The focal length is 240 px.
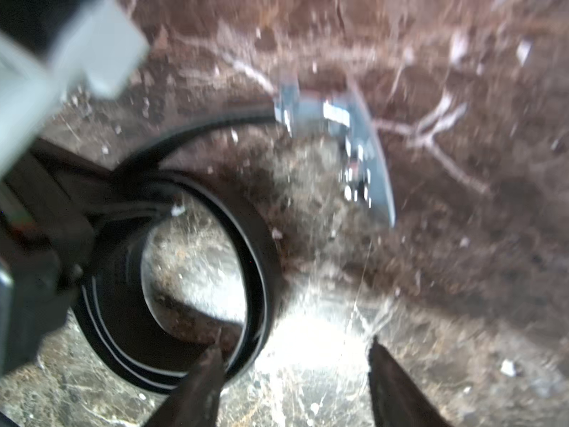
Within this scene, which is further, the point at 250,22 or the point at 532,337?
the point at 250,22

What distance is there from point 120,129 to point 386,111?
201 mm

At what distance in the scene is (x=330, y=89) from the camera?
151 mm

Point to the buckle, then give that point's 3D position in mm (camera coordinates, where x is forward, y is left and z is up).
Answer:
(354, 148), at (147, -43, 37)

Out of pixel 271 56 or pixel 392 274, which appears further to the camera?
pixel 271 56

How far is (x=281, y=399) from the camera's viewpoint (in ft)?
0.54

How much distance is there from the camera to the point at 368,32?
0.14 m

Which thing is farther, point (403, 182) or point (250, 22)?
point (250, 22)

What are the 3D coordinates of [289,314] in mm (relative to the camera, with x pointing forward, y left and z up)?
(161, -4, -64)

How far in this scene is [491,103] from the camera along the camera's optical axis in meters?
0.13

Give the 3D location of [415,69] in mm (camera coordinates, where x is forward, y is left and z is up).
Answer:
(137, -76, 77)

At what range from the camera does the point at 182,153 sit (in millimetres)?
182

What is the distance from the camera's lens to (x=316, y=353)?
0.511ft

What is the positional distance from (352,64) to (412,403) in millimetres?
158

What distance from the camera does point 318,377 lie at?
15.6 cm

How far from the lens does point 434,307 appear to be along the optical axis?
0.14m

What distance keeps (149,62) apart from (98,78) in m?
0.13

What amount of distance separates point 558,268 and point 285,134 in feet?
0.55
